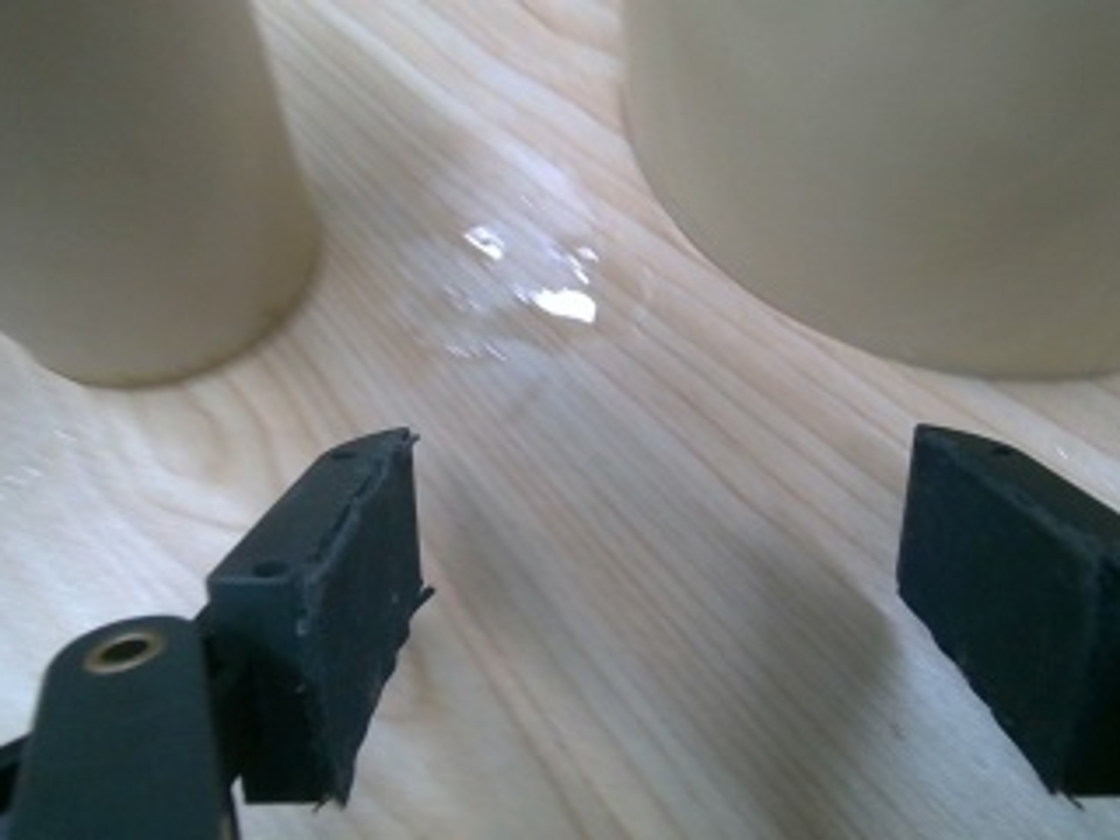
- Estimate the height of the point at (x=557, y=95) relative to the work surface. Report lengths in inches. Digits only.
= 0.0
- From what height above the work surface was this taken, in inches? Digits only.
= 4.3
